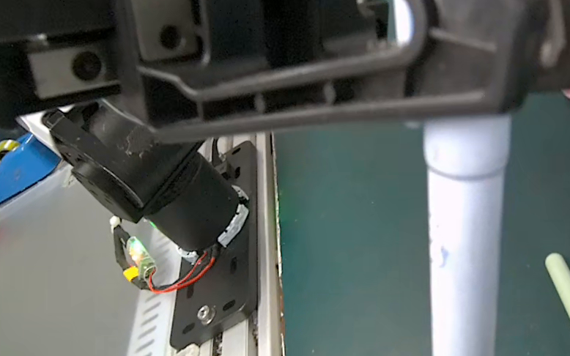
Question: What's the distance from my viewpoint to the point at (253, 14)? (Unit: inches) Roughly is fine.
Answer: 4 inches

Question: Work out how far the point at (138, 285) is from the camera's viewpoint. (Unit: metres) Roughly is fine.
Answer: 0.46 metres

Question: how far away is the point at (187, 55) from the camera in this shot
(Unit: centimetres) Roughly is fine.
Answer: 10 centimetres

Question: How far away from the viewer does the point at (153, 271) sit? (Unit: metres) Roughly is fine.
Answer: 0.46 metres

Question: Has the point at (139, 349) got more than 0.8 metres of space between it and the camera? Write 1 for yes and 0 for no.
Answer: 0

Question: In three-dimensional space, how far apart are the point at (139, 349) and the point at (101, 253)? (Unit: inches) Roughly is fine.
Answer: 7 inches

